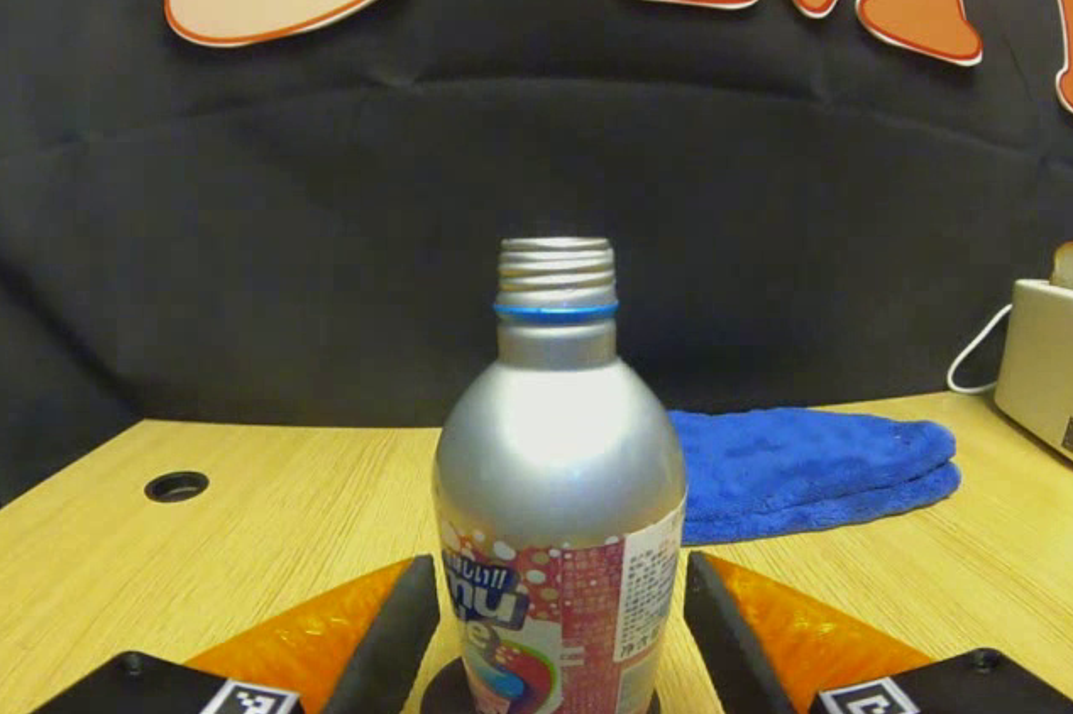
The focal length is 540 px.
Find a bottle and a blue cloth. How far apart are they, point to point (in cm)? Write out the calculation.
Bottle: pixel (561, 461), depth ~ 9.6 cm
Blue cloth: pixel (794, 469), depth ~ 31.3 cm
Gap in the image plane ~ 16.9 cm
Depth gap = 31.3 - 9.6 = 21.7 cm
Total distance = sqrt(gap in the image plane**2 + depth gap**2) = sqrt(16.9**2 + 21.7**2) = 27.5 cm
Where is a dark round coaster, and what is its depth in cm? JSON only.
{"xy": [449, 701], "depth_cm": 15.1}
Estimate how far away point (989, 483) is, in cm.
29.7
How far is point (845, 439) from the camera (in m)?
0.341
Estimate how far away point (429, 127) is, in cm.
34.9
